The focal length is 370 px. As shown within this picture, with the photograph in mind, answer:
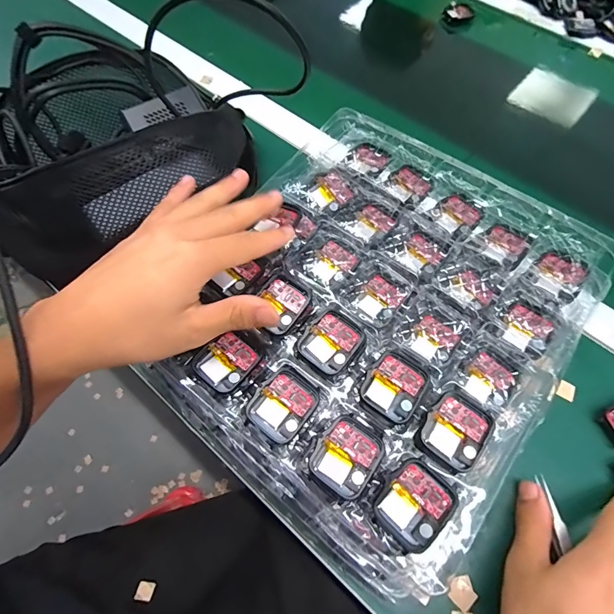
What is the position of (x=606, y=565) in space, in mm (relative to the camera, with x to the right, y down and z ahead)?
(184, 159, 225)

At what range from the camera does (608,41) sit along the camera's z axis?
546 millimetres

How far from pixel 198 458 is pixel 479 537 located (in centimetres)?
82.9

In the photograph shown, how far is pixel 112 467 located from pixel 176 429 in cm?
17.6

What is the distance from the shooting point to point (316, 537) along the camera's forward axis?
0.25 m

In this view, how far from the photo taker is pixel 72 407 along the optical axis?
39.14 inches

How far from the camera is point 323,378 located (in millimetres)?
257

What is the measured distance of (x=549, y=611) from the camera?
0.22m

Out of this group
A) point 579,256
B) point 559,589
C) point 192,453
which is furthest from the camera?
point 192,453

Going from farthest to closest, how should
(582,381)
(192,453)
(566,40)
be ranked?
(192,453) > (566,40) > (582,381)

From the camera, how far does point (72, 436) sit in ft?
3.17

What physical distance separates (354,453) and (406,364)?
7.0 centimetres

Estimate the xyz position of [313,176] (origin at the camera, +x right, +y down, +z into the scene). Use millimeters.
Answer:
(6, -120, 336)

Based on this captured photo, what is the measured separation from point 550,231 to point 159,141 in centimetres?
33.6

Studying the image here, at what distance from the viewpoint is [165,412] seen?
1018mm

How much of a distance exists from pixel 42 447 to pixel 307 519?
1.00 meters

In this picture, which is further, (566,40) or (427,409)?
(566,40)

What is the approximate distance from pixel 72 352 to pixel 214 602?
1.028 feet

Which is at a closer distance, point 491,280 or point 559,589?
point 559,589

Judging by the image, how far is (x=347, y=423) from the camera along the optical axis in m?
0.24

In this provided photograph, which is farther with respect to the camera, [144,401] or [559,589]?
[144,401]

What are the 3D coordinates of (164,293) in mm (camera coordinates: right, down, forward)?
(-84, -8, 215)

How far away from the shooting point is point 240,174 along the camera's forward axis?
283mm
